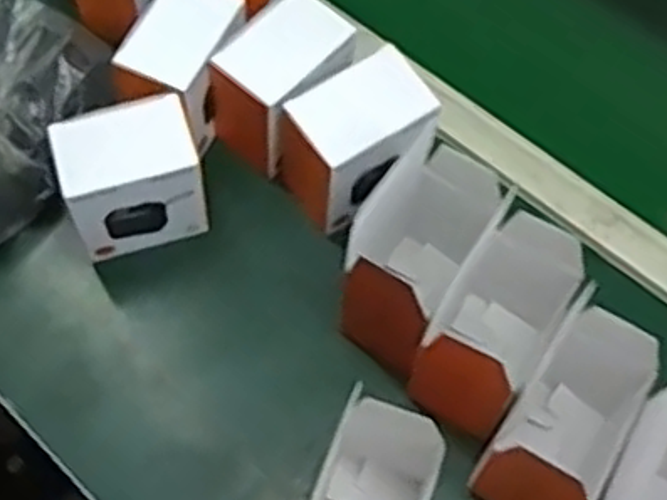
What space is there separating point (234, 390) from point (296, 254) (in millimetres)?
114

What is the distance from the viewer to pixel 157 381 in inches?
29.71

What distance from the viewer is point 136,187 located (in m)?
0.68

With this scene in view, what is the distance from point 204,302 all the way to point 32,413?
152 mm

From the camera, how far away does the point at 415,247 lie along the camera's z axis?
76.5 centimetres

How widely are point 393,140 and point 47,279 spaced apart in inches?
11.14

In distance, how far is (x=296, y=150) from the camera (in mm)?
778

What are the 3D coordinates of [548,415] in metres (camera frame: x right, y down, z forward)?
(0.145, 0.112, 0.722)

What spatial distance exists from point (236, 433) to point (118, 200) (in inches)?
7.77

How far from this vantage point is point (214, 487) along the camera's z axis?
2.421ft

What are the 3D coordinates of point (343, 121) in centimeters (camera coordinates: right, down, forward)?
(0.6, -9.2, 70.7)

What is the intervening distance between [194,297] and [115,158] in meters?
0.14

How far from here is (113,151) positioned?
0.68 metres

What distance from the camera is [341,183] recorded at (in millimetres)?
696

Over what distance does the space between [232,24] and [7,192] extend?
0.22 m

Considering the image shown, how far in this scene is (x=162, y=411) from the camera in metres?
0.75

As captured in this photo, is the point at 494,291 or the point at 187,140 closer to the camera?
the point at 187,140

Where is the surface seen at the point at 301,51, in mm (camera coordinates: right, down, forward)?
(-25, -148, 731)

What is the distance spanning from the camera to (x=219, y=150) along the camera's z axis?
80.1 cm
